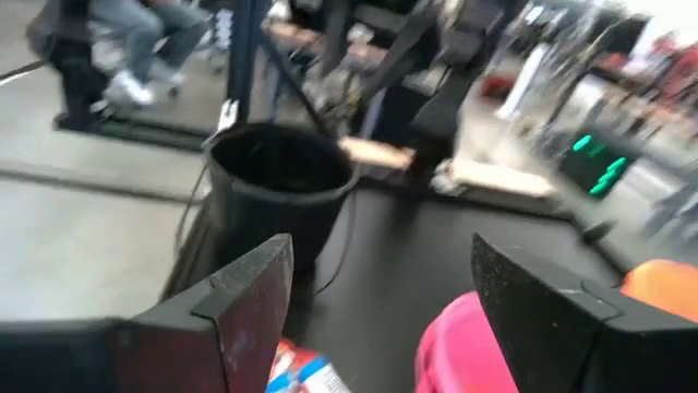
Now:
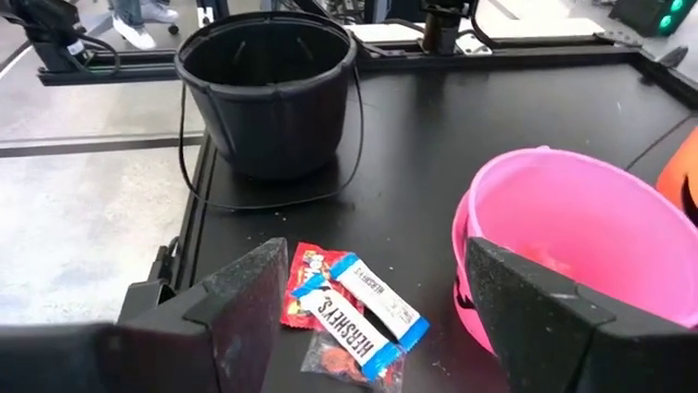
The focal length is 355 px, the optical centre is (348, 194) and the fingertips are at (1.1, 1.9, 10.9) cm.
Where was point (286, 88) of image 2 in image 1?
[295, 200]
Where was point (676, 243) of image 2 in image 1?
out of view
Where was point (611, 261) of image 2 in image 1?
out of view
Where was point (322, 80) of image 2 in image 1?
[326, 200]
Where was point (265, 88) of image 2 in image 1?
[279, 195]
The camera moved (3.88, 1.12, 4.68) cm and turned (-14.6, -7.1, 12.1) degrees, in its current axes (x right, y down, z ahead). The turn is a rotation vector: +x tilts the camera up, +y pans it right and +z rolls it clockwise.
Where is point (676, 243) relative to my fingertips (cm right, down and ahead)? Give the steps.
In image 1: out of view, so can't triangulate
Estimated depth ≈ 23.1 cm
Right of the camera ≈ 21.6 cm
Down from the camera ≈ 3.3 cm
From the fingertips = (right, down, depth) − fingertips = (21.6, 3.3, 23.1) − (1.1, 1.9, 10.9) = (20.5, 1.4, 12.2) cm
Between the fingers? no
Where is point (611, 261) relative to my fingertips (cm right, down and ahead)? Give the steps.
In image 1: out of view, so can't triangulate
Estimated depth ≈ 27.7 cm
Right of the camera ≈ 20.8 cm
Down from the camera ≈ 5.3 cm
From the fingertips = (right, down, depth) − fingertips = (20.8, 5.3, 27.7) − (1.1, 1.9, 10.9) = (19.7, 3.4, 16.8) cm
Between the fingers? no
